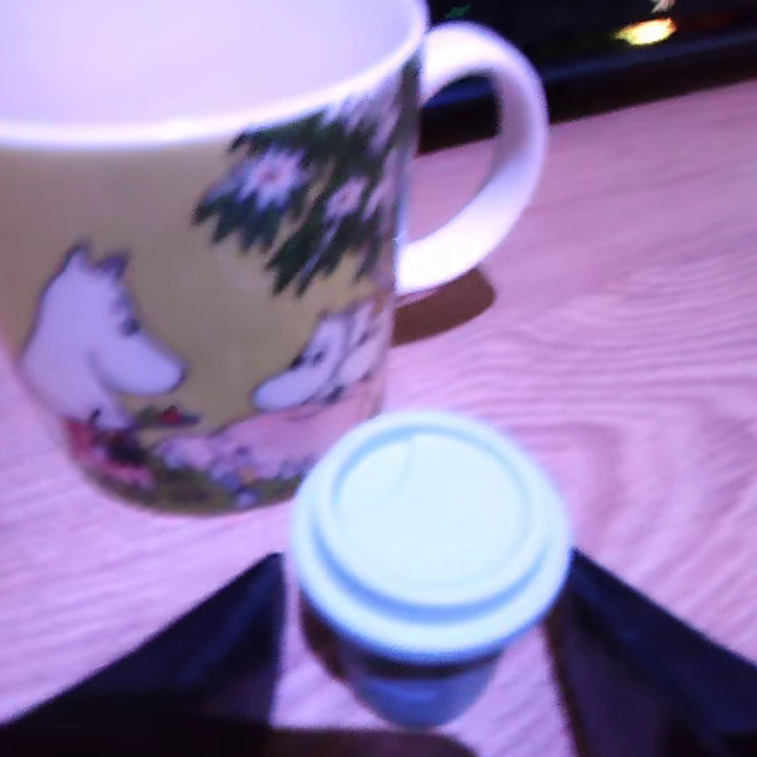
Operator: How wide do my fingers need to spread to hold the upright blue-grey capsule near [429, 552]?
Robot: Approximately 33 millimeters
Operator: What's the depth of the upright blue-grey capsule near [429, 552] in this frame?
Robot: Approximately 96 millimeters
